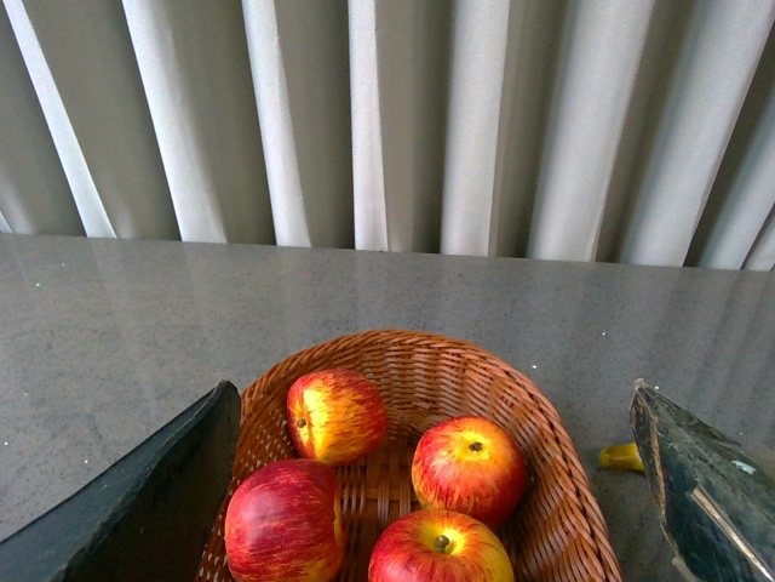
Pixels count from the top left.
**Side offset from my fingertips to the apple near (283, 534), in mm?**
Left 59 mm.

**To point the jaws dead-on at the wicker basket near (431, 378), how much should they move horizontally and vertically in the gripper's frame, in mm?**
Right 29 mm, down 187 mm.

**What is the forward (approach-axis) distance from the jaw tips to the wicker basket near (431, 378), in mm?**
Around 235 mm.

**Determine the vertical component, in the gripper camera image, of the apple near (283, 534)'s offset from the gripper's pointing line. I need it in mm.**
Down 149 mm.

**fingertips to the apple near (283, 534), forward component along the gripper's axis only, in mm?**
Around 69 mm.

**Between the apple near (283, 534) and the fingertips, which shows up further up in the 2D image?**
The fingertips.

